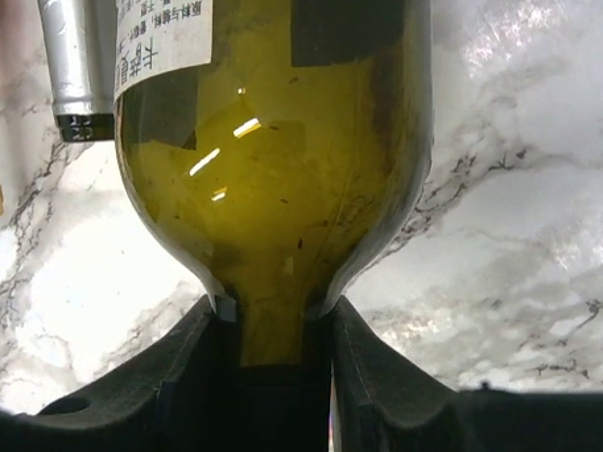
Question: How much distance lies between the spot at column 186, row 451 and the spot at column 484, row 24, point to point in centimetres? No need to be exact.
Answer: approx. 18 centimetres

Question: How far away does the spot at column 85, row 340 sit from the point where this was shot in centimetres? No need to be exact.
Answer: approx. 29 centimetres

Question: quick q: the spot at column 77, row 319 under 10 centimetres from the cam? (yes/no)
Answer: no

Question: Depth to the spot at column 186, row 451, please. Answer in centimetres. No need to be exact.
Answer: approx. 9 centimetres

Question: How far back from the lens is the spot at column 462, row 16 in centimetres? No need to be exact.
Answer: approx. 20 centimetres

Question: am i right that the spot at column 284, row 228 is further from camera than the spot at column 475, row 104
(yes/no)
Answer: no

Question: Under 33 centimetres from the camera, the spot at column 484, row 24? (yes/no)
Answer: yes

